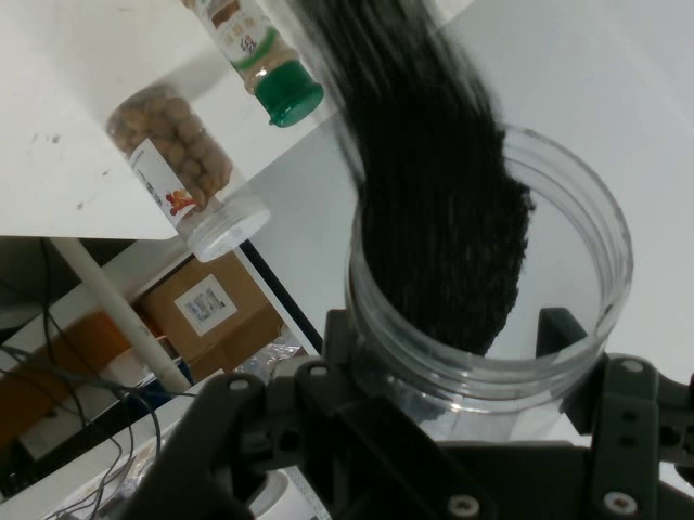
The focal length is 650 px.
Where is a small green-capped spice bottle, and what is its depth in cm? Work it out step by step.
Position in the image: (259, 53)
Opposite edges: (233, 66), (279, 32)
Span in the image = √((279 − 233)² + (66 − 32)²) = 57 px
True span ≈ 3.3 cm
Distance = focal length × true span ÷ span in the image = 650 × 3.3 ÷ 57 = 37.6 cm
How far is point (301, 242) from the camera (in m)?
1.073
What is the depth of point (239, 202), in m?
0.469
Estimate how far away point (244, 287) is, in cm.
133.9
